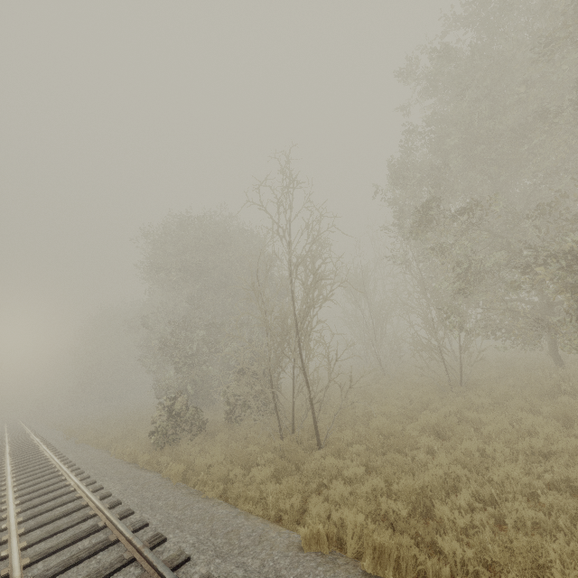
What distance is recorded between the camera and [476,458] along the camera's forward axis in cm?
673

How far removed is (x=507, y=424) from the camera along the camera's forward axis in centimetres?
800

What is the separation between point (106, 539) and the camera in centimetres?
580

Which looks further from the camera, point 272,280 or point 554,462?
point 272,280

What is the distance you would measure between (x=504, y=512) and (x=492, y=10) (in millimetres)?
15174

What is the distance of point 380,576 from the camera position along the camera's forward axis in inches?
158

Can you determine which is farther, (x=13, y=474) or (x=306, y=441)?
(x=13, y=474)

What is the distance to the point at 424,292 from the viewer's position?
44.8ft

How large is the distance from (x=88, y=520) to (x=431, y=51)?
60.8 ft

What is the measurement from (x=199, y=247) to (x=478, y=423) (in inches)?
749

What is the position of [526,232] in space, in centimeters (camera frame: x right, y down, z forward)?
(1009, -239, 1225)

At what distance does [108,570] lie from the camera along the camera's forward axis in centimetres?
483

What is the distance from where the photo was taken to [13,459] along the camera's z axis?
16391 mm

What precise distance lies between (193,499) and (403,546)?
524 cm

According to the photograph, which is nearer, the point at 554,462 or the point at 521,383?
the point at 554,462

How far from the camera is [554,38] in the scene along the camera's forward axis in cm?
820

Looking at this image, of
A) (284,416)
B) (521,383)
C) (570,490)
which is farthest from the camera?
(521,383)

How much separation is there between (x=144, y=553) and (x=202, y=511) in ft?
6.29

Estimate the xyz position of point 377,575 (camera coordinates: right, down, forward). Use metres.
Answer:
(1.24, 4.00, 4.03)

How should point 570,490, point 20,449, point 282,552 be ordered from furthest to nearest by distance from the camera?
point 20,449 > point 570,490 > point 282,552

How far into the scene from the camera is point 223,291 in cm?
2316

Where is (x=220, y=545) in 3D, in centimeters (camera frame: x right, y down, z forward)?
(-123, 462, 520)
